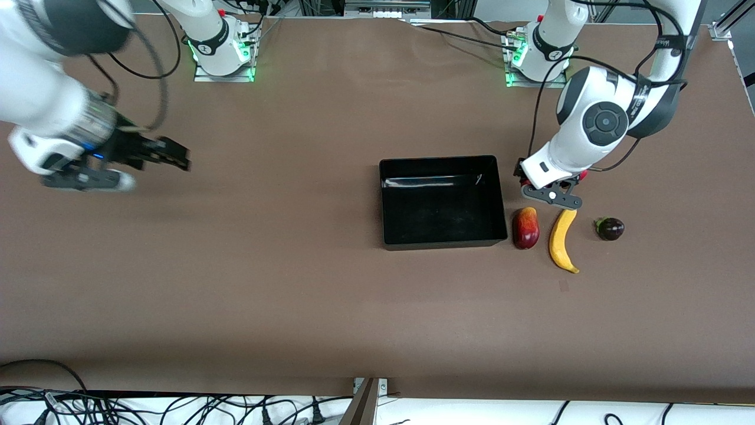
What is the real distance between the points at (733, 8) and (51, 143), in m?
1.876
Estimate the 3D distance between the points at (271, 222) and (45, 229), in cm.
64.6
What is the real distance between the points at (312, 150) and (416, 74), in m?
0.425
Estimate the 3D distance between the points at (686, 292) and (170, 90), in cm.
163.9
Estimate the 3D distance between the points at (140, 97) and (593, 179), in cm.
143.5
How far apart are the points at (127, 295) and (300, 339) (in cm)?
48.7
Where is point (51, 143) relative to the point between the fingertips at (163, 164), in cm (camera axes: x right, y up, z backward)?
-2.5, 0.1, 21.7
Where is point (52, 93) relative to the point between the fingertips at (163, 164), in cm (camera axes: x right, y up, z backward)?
1.5, 5.2, 26.3
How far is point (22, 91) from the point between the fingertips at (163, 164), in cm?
29.7
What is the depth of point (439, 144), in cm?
118.6
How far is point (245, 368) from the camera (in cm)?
97.6
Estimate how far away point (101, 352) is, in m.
0.990
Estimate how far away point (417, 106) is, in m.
1.225
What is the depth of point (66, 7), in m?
0.423
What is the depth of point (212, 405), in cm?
94.9
